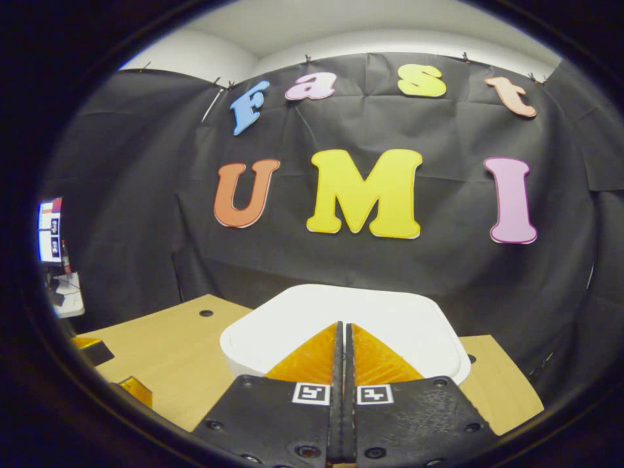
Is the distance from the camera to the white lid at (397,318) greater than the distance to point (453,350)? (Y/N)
Y
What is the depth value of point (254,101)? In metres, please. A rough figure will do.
0.82 metres
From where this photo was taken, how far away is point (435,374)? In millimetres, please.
88 millimetres
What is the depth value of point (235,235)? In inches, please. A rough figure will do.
32 inches
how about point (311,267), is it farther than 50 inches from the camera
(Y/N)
N
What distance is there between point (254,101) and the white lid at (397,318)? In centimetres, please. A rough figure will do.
115 centimetres
